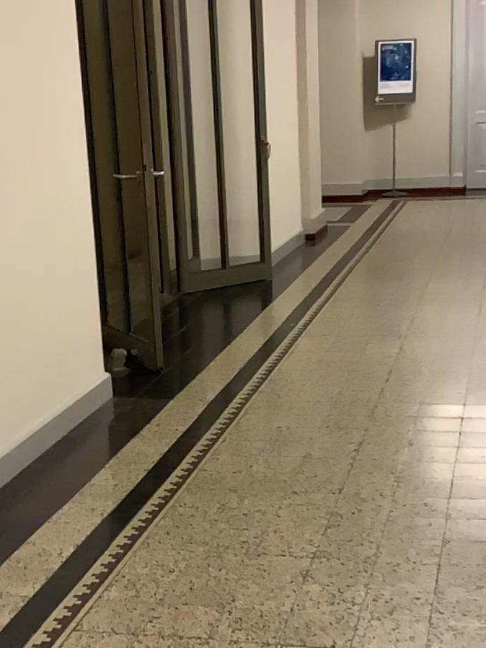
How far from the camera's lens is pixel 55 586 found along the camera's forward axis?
3.59m

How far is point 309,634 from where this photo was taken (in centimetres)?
319

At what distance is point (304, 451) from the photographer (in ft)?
15.7

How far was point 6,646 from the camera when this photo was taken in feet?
10.5

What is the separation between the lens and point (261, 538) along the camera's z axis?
392 centimetres

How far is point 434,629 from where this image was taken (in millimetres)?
3193

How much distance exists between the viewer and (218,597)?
11.4 ft
